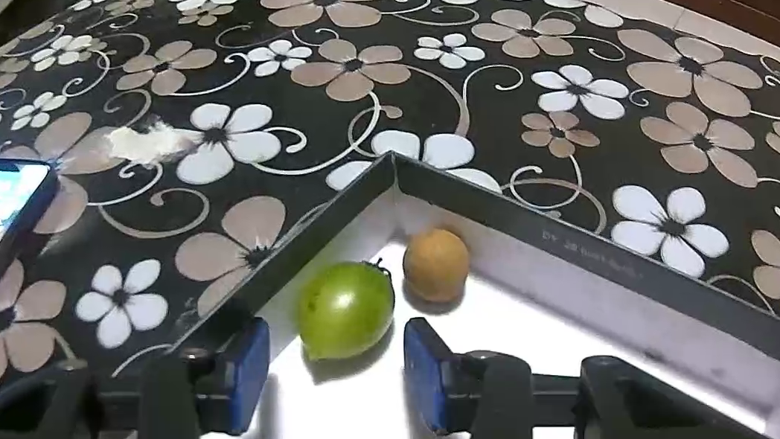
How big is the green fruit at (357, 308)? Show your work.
True size: about 3.1 cm
Endpoints: (298, 312), (393, 307)
Apparent size = sqrt((393 - 298)^2 + (312 - 307)^2) = 95 px
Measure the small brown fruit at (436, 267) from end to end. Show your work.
True size: about 2.6 cm
Endpoints: (436, 228), (436, 302)
Apparent size = 302 - 228 = 74 px
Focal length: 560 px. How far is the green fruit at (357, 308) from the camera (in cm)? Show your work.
Depth = focal length * true size / apparent size = 560 * 3.1 / 95 = 18.3 cm
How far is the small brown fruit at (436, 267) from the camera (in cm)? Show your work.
Depth = focal length * true size / apparent size = 560 * 2.6 / 74 = 19.7 cm
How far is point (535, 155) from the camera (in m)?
0.257
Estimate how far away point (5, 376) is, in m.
0.193
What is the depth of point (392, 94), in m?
0.307
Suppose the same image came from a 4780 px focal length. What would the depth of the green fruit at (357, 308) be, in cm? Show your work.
Depth = focal length * true size / apparent size = 4780 * 3.1 / 95 = 156.0 cm
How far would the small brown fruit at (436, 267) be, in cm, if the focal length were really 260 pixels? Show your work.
Depth = focal length * true size / apparent size = 260 * 2.6 / 74 = 9.1 cm
